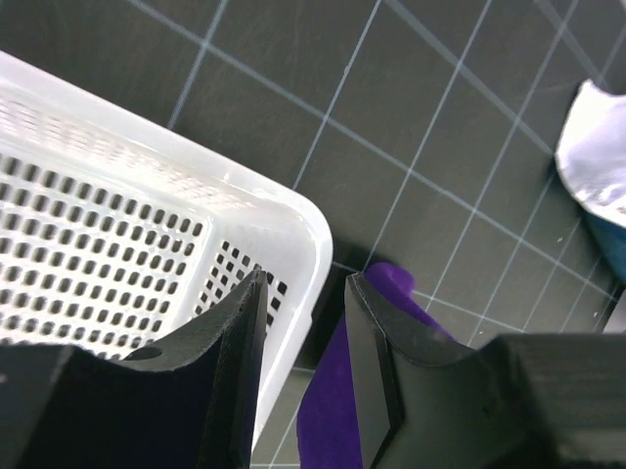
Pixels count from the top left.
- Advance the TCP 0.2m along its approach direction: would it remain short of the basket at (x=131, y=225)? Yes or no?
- No
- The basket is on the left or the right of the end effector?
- Left
